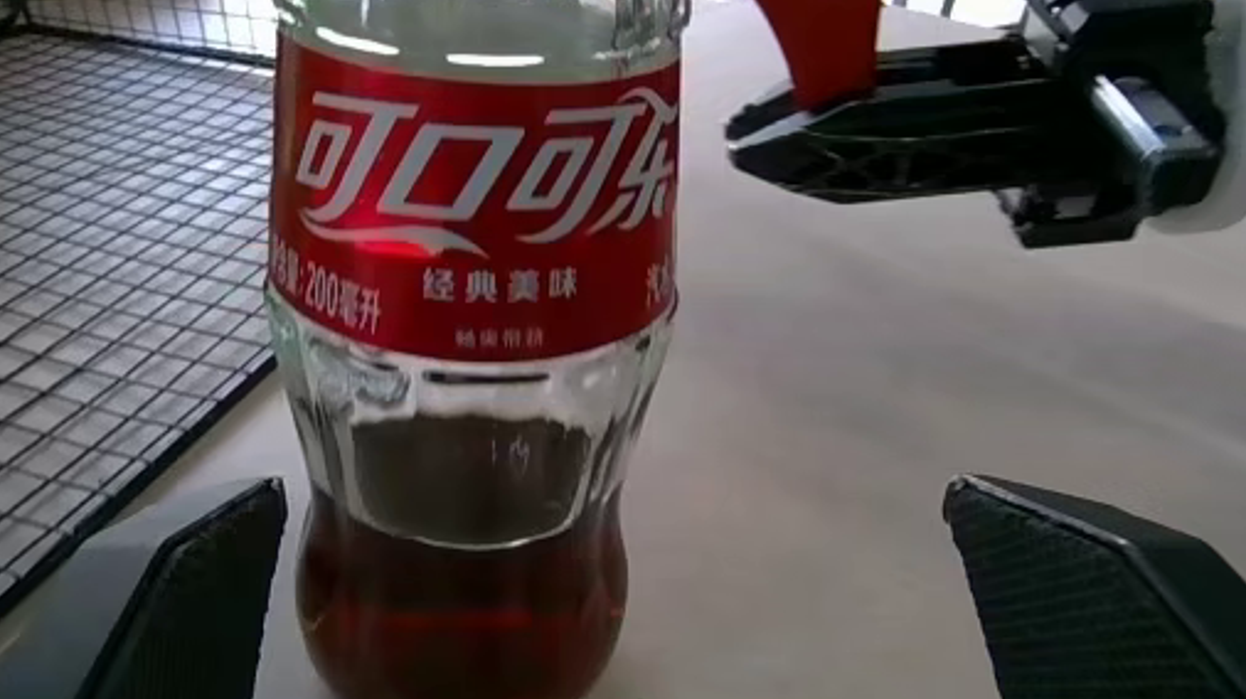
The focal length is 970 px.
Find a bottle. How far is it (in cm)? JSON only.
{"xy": [528, 291], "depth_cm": 11.6}
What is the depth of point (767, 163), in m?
0.236
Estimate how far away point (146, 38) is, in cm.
42.3
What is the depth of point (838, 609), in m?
0.186
